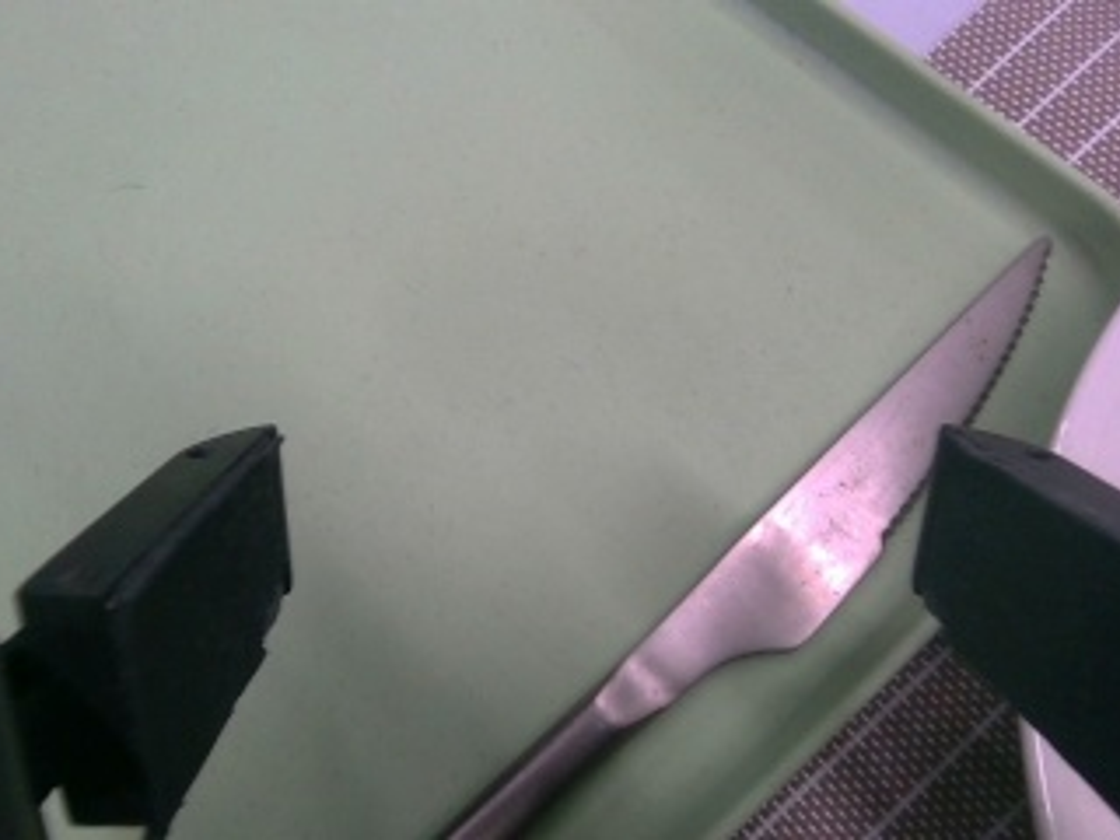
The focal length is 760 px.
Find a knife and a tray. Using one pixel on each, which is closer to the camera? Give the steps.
Knife: pixel (782, 579), depth ≈ 14.5 cm
Tray: pixel (551, 246), depth ≈ 16.9 cm
Depths: 14.5 < 16.9
Closer to the camera: knife
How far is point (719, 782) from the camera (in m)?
0.138
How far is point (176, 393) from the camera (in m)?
0.172
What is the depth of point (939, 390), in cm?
14.9
